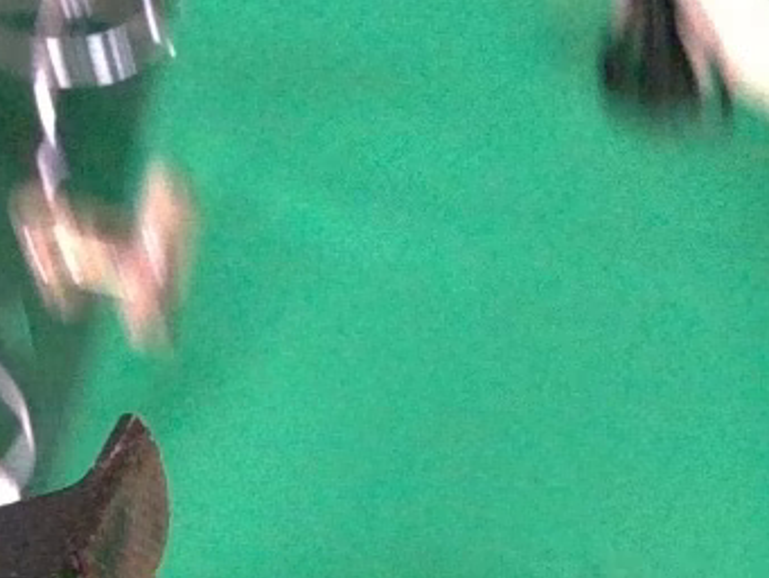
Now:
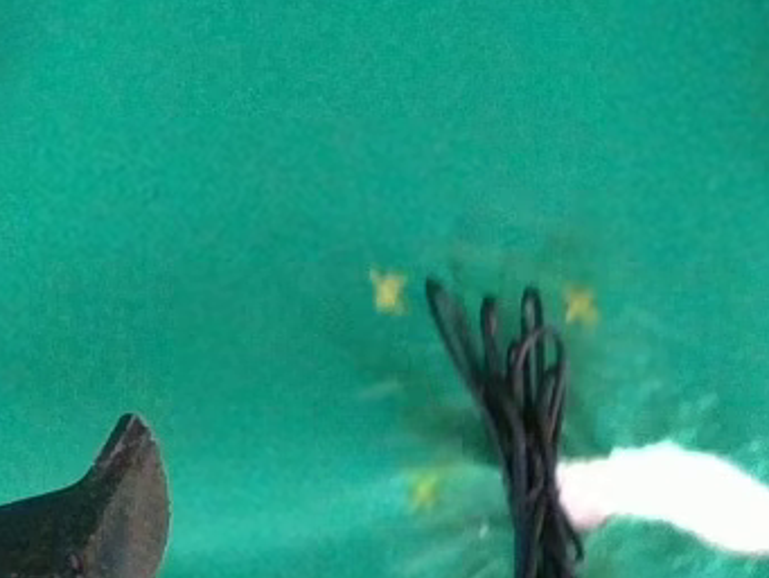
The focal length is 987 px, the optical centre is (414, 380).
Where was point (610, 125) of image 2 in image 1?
[725, 496]
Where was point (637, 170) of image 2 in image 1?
[747, 541]
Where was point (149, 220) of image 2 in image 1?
[309, 539]
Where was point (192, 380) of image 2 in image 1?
out of view
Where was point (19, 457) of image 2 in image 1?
out of view
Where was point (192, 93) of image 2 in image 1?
[359, 427]
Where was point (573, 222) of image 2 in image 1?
out of view
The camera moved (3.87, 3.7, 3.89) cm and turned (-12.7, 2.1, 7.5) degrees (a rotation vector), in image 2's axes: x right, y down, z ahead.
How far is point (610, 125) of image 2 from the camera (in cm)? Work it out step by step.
Match in image 1: (725, 496)
Lens distortion: small
Corrected for the turn = (725, 496) rotated by (12.7, -2.1, -7.5) degrees = (685, 238)
Parallax in y = 238 − 125 = 113 px
Pixels from centre = 238 − 380 = -142 px
Depth = (focal length × move down − pixels from centre × move ahead) ÷ parallax = (987 × 3.7 − (-142) × 3.89) ÷ 113 = (3651.9 − (-552.38)) ÷ 113 = 4204.28 ÷ 113 = 37.2 cm
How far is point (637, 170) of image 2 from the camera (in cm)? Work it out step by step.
Match in image 1: (747, 541)
Lens distortion: small
Corrected for the turn = (747, 541) rotated by (12.7, -2.1, -7.5) degrees = (709, 279)
Parallax in y = 279 − 170 = 109 px
Pixels from centre = 279 − 380 = -101 px
Depth = (focal length × move down − pixels from centre × move ahead) ÷ parallax = (987 × 3.7 − (-101) × 3.89) ÷ 109 = (3651.9 − (-392.89)) ÷ 109 = 4044.79 ÷ 109 = 37.1 cm
